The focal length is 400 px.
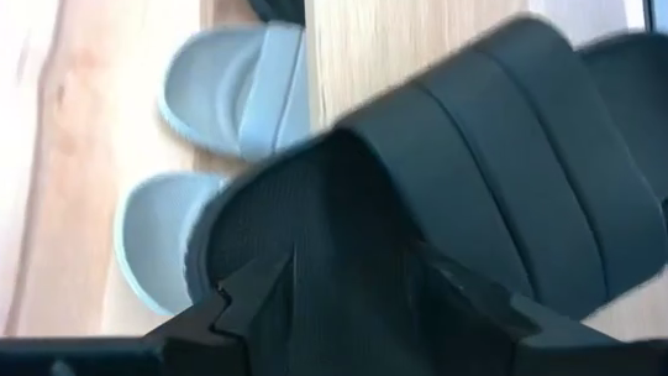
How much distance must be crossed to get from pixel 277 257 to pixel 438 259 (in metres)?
0.037

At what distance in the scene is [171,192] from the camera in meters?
0.253

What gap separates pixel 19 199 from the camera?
231mm

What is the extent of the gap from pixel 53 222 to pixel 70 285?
1.58 inches

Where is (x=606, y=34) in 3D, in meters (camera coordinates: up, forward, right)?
(0.086, 0.229, 0.153)

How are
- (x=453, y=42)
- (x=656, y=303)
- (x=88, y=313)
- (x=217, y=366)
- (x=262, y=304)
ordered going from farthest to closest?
(x=656, y=303)
(x=88, y=313)
(x=453, y=42)
(x=262, y=304)
(x=217, y=366)

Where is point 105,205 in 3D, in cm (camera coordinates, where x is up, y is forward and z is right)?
(-1.1, 24.7, -14.6)

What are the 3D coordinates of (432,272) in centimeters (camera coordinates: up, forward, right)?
(-1.8, 8.6, 2.1)

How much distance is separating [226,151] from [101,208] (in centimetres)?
8.7

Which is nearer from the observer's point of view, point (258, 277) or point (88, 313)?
point (258, 277)

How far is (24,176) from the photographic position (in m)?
0.233

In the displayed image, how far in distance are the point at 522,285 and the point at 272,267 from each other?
71 mm

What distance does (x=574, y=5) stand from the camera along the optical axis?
0.221 metres

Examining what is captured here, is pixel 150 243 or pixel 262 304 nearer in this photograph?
pixel 262 304

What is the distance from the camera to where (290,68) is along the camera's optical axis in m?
0.281

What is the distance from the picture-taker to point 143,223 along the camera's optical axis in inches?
9.58

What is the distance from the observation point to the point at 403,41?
0.175 m

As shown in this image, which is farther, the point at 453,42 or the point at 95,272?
the point at 95,272

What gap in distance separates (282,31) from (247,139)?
84 mm

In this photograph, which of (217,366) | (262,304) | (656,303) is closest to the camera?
(217,366)

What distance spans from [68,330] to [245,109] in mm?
177

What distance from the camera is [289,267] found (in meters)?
0.089

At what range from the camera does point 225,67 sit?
0.277m
